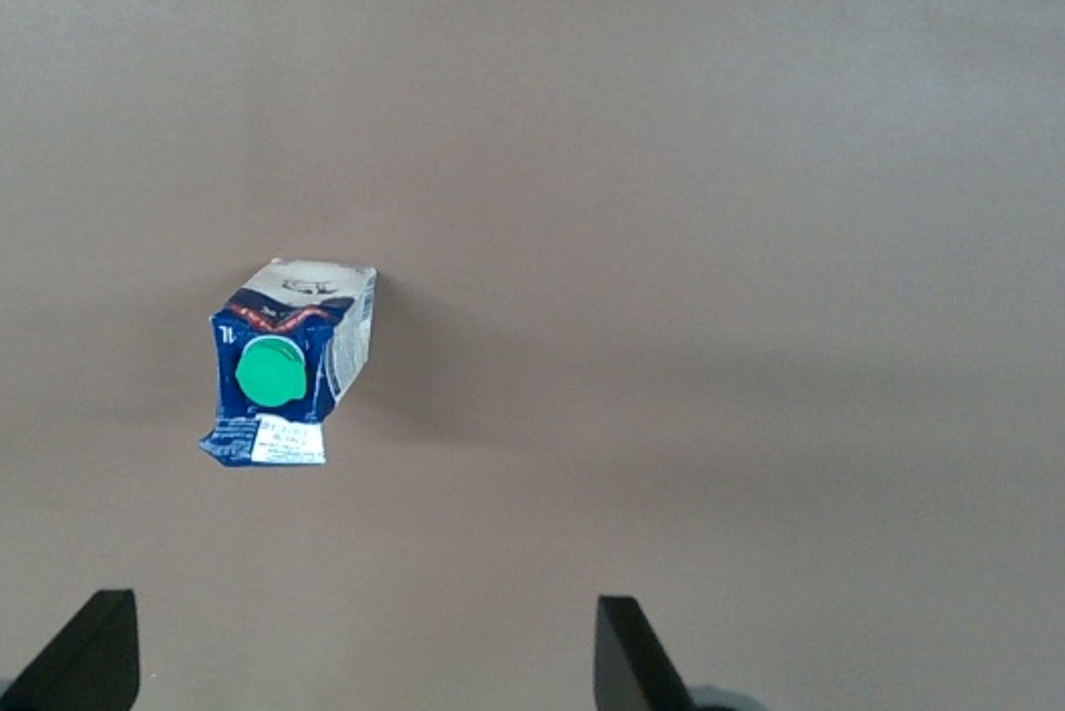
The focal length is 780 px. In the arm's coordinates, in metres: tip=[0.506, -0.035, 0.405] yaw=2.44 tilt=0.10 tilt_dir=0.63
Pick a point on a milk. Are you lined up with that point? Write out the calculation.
Milk: pixel (286, 367)
Going straight down, the gripper lands at: (418, 295)
Error right in the image ≈ -0.057 m
Error up in the image ≈ 0.000 m
Image right, in the arm's axes = (cos(yaw), sin(yaw)) = (cos(2.44), sin(2.44)) = (-0.764, 0.645)
Image up, in the arm's axes = (-sin(yaw), cos(yaw)) = (-0.645, -0.764)
Move = error right × image right + error up × image up = -0.057 × (-0.764, 0.645) + 0.000 × (-0.645, -0.764) = (0.044, -0.037) m
New position = tip + move = (0.506, -0.035) + (0.044, -0.037) = (0.550, -0.072) m
Distance to move = √(0.044² + (-0.037)²) = 0.057 m
Lined up (within 0.02 m)? 0.057 ≥ 0.02, so no
